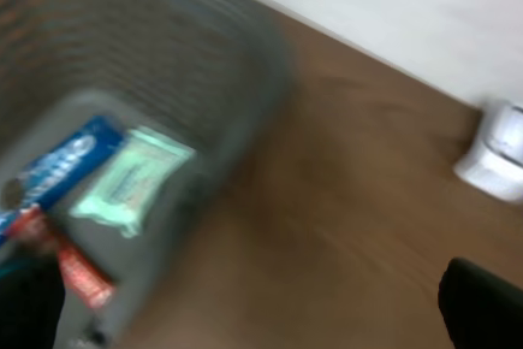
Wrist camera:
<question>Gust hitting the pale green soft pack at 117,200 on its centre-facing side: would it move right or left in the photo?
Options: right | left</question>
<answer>left</answer>
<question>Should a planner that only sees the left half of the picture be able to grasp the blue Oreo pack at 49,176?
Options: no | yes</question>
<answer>yes</answer>
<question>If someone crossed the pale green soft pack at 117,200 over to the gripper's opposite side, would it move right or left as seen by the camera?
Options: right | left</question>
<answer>right</answer>
